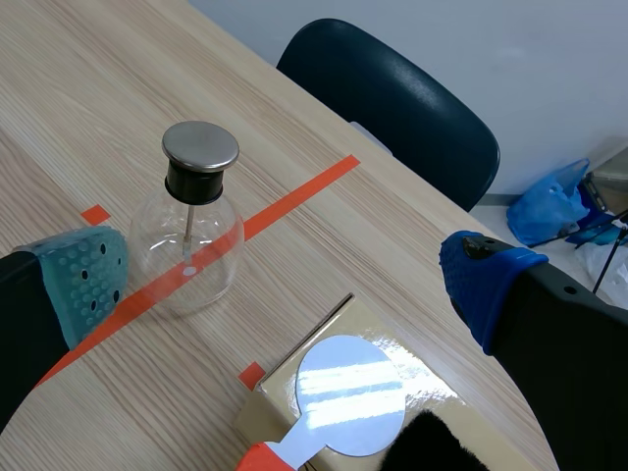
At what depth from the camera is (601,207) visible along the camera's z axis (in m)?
1.644

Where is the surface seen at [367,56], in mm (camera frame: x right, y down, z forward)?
(82, -305, 658)

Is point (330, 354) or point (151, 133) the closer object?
point (330, 354)

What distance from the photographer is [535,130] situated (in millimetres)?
1443

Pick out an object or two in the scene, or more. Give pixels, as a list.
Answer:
- orange handle (263, 457)

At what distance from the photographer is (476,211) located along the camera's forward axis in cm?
179.7

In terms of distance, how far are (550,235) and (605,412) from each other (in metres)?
1.946

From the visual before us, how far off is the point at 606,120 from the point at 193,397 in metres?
1.836

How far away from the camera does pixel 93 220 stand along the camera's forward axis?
14.39 inches

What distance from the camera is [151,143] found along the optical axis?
0.450 meters

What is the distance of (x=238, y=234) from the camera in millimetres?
319

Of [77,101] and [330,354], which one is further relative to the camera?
[77,101]

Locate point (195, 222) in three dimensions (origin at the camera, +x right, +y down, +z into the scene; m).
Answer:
(-0.091, -0.008, 0.281)

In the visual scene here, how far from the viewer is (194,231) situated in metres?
0.283

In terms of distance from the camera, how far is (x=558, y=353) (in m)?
0.073

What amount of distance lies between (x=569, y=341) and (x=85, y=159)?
0.460 m

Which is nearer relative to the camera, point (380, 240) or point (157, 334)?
point (157, 334)

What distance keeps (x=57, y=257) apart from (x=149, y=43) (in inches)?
24.00
